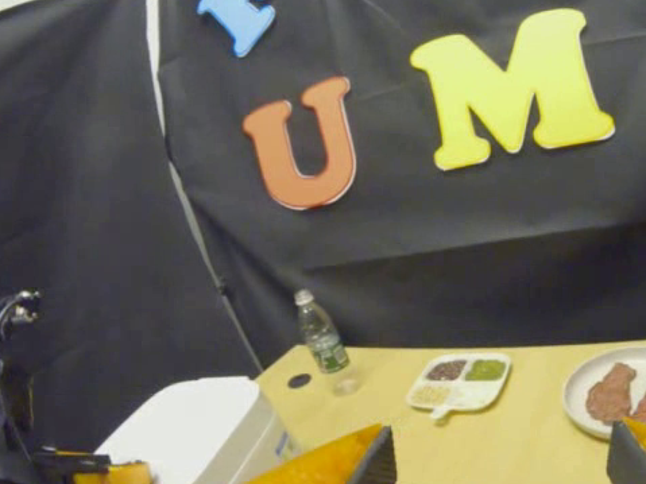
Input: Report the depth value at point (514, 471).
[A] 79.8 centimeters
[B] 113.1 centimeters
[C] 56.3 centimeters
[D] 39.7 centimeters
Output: D
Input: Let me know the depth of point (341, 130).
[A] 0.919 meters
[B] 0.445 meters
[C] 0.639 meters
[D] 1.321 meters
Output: A
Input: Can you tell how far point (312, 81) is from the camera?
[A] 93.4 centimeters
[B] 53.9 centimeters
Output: A
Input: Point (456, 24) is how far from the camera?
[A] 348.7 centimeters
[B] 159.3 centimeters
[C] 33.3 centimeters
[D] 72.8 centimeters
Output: D
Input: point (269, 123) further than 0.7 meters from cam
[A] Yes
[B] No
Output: A
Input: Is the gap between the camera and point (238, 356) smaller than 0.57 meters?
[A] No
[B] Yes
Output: A
